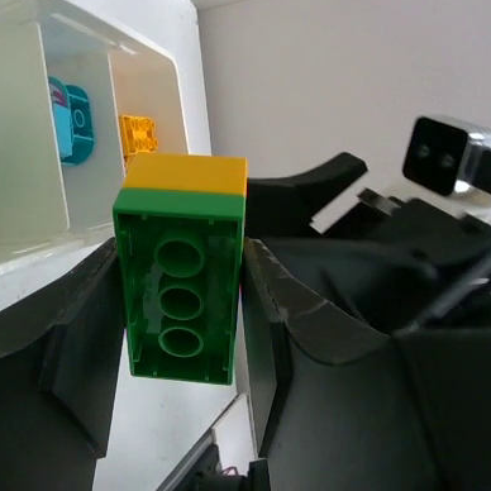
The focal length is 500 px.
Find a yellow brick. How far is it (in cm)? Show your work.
Position in the image: (153, 171)
Edge pixels: (128, 169), (245, 177)
Size in pixels = √((245 - 128)² + (177 - 169)²) = 117 px
Real size ≈ 3.1 cm
Depth = focal length · real size / size in pixels = 500 · 3.1 / 117 = 13.2 cm
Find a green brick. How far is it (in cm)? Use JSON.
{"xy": [179, 238], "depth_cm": 12.2}
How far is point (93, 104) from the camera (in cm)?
37.4
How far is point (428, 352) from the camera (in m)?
0.034
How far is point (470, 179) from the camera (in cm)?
27.8
